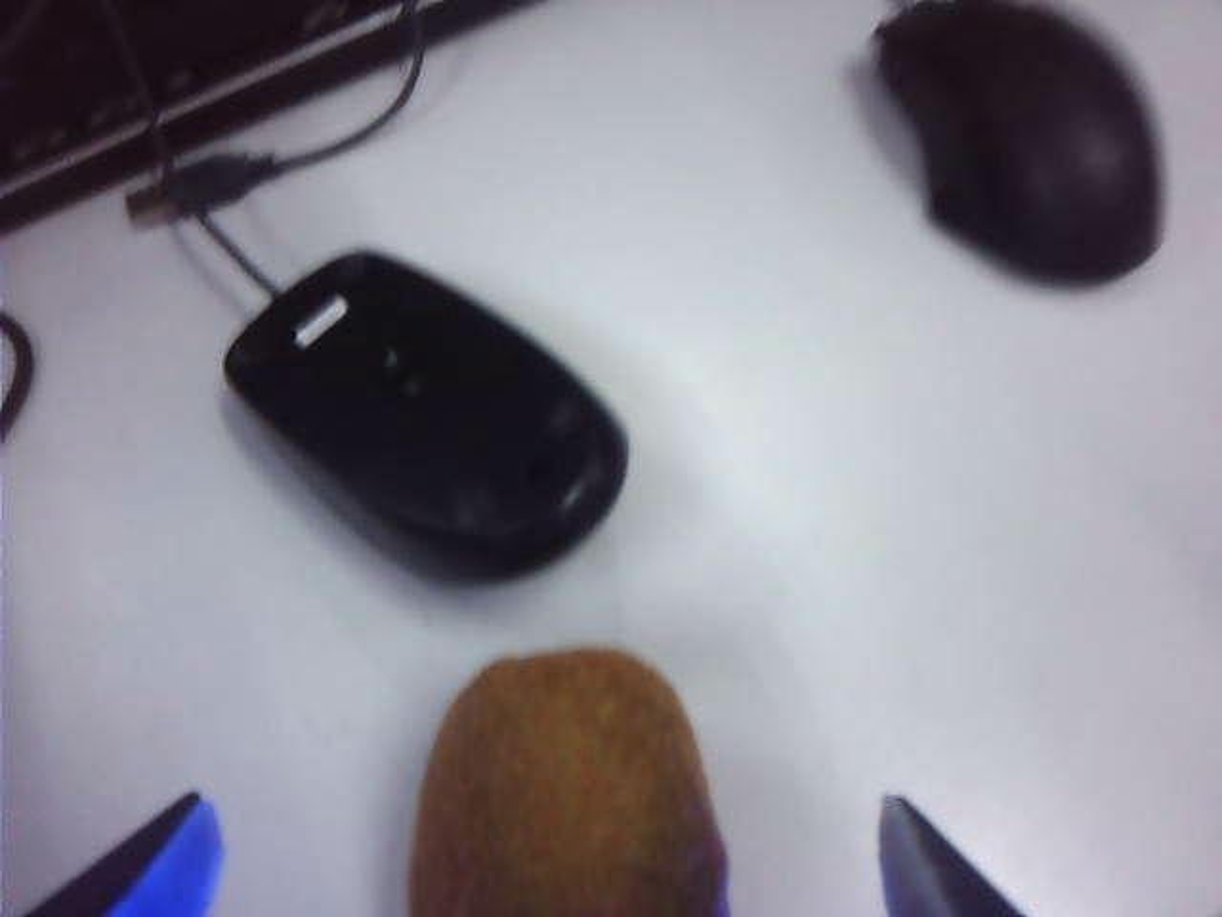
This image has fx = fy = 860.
Quick check: is the mouse narrow enough for fingers that open to 4in?
=> yes
For moving the mouse to the kiwi, state the direction in the image: up or down.
=> down
